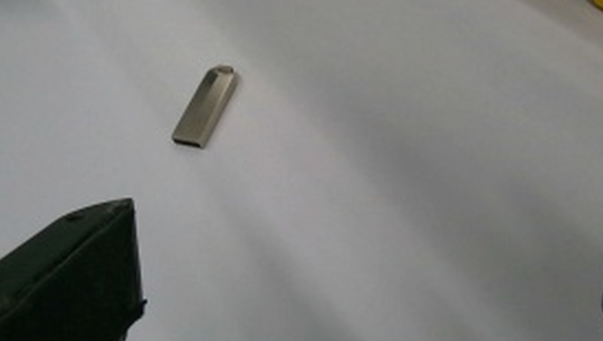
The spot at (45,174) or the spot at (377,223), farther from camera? spot at (45,174)
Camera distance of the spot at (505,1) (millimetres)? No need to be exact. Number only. 198
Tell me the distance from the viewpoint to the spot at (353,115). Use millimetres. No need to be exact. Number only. 176
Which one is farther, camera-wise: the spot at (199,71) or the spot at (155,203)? spot at (199,71)
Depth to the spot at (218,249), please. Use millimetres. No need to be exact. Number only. 154
